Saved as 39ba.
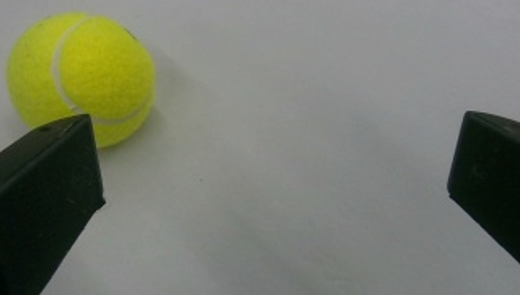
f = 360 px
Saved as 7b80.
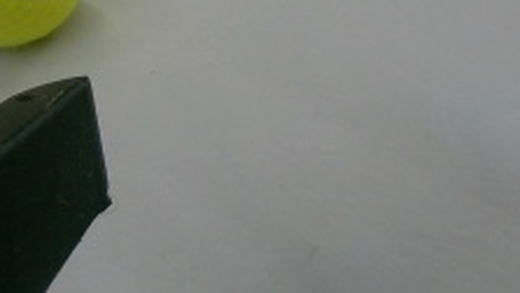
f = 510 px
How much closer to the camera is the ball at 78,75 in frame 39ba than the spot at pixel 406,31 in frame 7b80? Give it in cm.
8.2 cm.
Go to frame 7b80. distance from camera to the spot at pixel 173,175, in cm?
18.7 cm.
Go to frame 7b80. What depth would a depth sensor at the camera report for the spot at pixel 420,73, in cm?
20.9 cm.
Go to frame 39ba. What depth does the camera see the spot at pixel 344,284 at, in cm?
16.6 cm.
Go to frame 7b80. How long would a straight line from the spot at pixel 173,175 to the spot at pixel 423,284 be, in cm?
9.2 cm.
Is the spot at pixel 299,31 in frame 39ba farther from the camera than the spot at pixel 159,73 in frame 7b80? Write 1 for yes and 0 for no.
1
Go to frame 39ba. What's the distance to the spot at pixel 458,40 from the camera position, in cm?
25.9 cm.
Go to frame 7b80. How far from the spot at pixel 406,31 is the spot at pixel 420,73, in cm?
2.6 cm.
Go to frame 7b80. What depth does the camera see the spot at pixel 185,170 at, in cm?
18.7 cm.
